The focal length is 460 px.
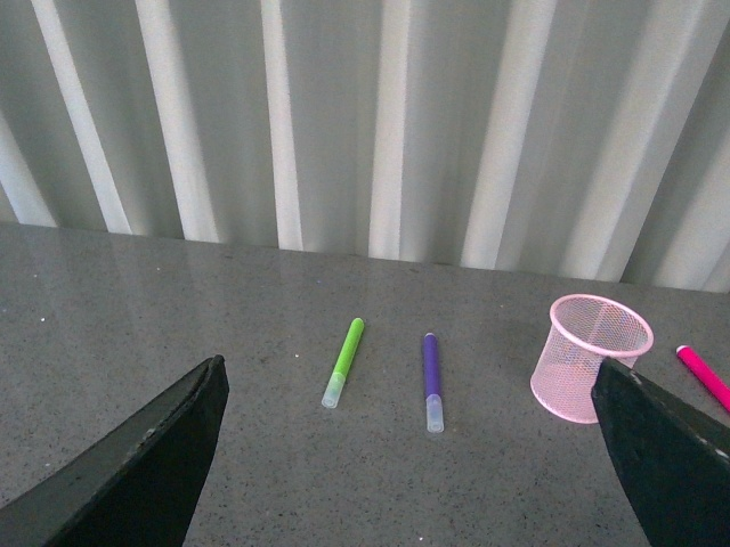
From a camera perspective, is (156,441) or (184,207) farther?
(184,207)

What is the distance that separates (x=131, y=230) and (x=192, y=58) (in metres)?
0.300

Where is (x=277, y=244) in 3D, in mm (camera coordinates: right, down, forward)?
(-140, -57, 744)

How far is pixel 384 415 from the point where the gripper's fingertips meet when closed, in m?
0.359

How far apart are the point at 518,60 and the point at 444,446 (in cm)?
43.7

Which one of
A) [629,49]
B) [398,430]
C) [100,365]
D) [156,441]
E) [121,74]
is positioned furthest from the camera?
[121,74]

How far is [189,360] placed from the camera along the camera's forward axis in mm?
498

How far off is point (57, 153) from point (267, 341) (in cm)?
49.9

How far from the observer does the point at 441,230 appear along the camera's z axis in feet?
2.301

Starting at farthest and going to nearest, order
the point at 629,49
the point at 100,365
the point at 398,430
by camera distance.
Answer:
the point at 629,49
the point at 100,365
the point at 398,430

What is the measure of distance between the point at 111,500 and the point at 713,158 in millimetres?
743

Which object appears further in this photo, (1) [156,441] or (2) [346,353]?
(2) [346,353]

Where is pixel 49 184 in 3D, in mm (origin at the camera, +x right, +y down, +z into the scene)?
(-513, -156, 736)

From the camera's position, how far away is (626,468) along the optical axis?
0.290ft

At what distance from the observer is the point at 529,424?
0.442 m

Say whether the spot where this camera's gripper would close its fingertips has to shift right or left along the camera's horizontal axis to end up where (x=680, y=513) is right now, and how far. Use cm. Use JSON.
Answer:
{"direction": "right", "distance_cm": 4.4}

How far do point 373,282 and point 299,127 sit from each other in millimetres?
234

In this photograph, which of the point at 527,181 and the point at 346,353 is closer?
the point at 346,353

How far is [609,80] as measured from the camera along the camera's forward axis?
0.564 metres

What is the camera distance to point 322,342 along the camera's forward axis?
535mm

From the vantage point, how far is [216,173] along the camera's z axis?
0.670 metres

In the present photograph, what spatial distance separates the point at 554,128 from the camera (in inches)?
23.38

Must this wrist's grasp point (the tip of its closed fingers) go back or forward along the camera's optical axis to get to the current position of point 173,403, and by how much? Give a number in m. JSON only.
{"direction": "back", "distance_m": 0.022}

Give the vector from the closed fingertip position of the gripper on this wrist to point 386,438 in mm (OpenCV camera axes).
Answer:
(12, 125, 319)

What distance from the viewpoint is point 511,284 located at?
668mm

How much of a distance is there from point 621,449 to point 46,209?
883 mm

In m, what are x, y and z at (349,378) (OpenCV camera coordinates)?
(-0.015, 0.106, 0.484)
